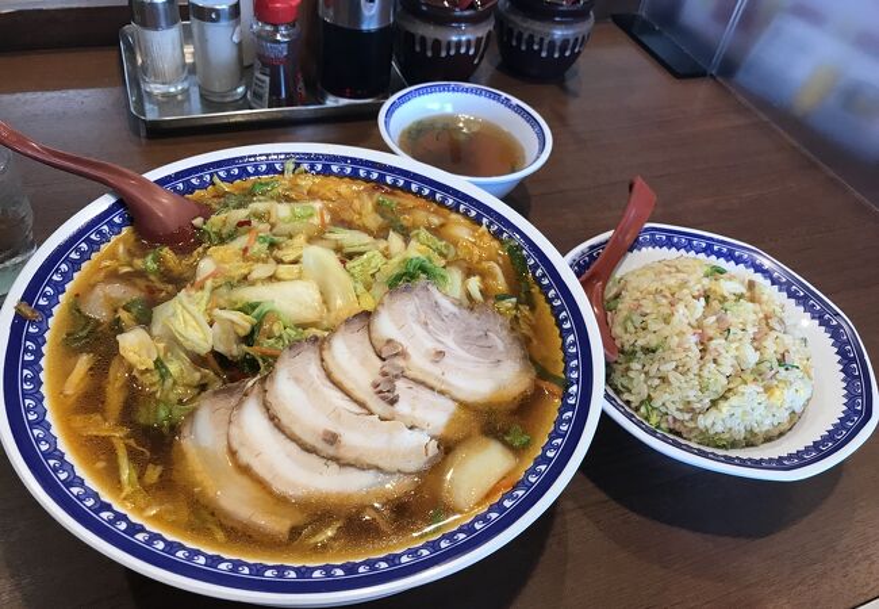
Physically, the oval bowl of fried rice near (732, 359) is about 17 cm in length.
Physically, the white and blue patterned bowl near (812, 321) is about 16 cm in length.
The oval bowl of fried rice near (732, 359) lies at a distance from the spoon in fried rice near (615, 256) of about 9 cm.
